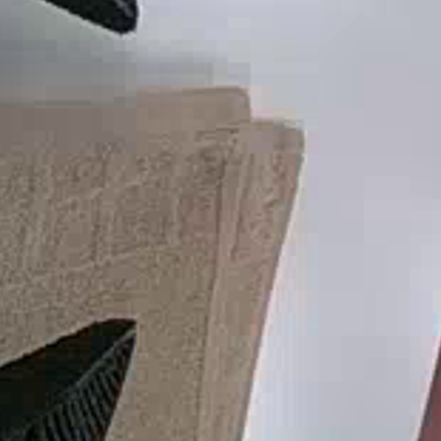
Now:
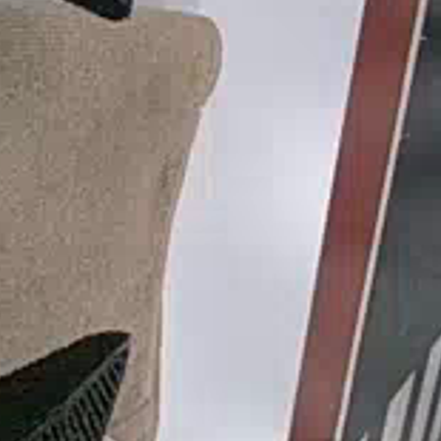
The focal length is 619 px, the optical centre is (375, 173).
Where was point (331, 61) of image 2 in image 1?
[418, 305]
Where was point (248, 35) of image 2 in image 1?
[300, 317]
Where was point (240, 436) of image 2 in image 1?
out of view
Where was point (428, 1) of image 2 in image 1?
out of view
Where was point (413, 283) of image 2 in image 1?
out of view
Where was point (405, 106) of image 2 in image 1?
out of view
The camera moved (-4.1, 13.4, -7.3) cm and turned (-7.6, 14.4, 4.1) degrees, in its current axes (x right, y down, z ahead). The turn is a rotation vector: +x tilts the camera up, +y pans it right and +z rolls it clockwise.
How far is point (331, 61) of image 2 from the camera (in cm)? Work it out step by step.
Match in image 1: (418, 305)
Lens distortion: small
With the camera's turn undone = (418, 305) rotated by (7.6, -14.4, -4.1) degrees = (268, 224)
Disparity in y = 224 - 61 = 163 px
Pixels from centre = 224 - 173 = 51 px
Depth = (focal length * move down - pixels from centre * move ahead) / disparity = (619 * 13.4 - 51 * (-7.3)) / 163 = (8294.6 - (-372.3)) / 163 = 8666.9 / 163 = 53.2 cm
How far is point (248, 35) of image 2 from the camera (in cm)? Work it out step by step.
Match in image 1: (300, 317)
Lens distortion: small
With the camera's turn undone = (300, 317) rotated by (7.6, -14.4, -4.1) degrees = (146, 249)
Disparity in y = 249 - 35 = 214 px
Pixels from centre = 249 - 173 = 76 px
Depth = (focal length * move down - pixels from centre * move ahead) / disparity = (619 * 13.4 - 76 * (-7.3)) / 214 = (8294.6 - (-554.8)) / 214 = 8849.4 / 214 = 41.4 cm
